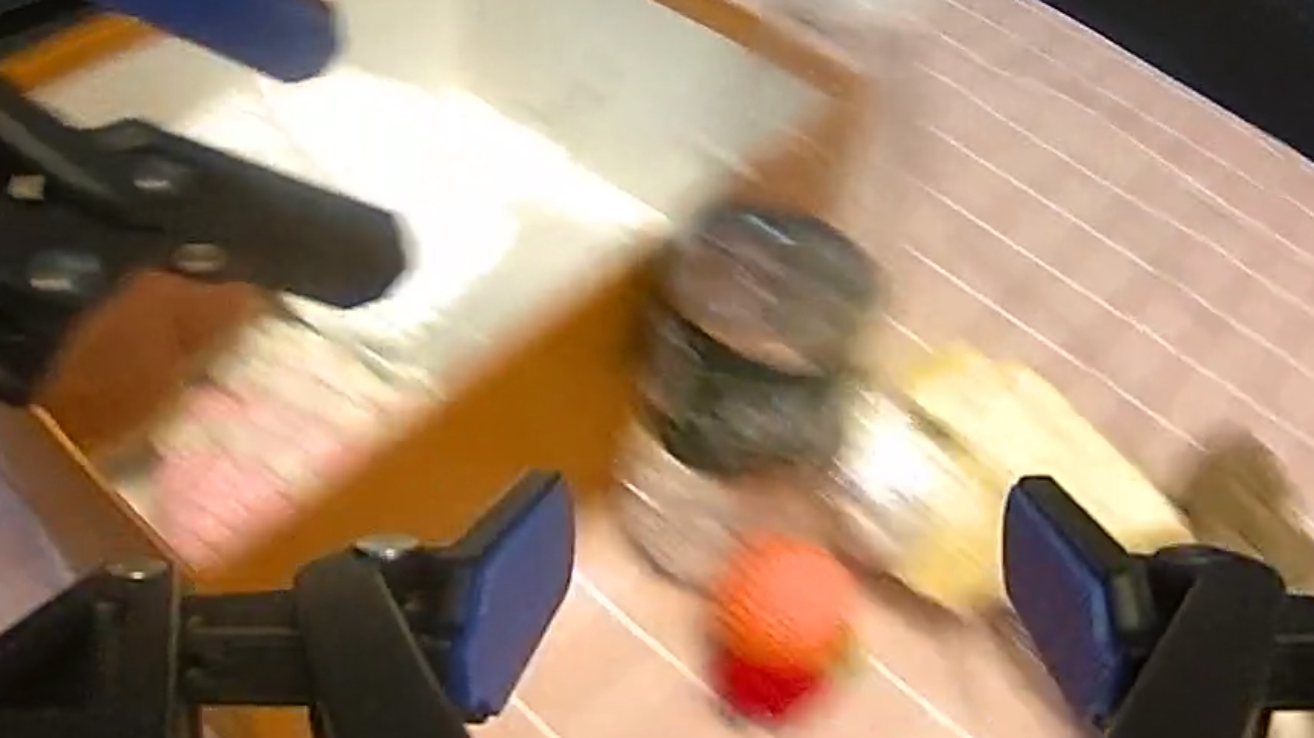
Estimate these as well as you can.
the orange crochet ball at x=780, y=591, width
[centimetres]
roughly 4.0 cm
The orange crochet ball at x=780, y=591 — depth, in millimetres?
roughly 319 mm
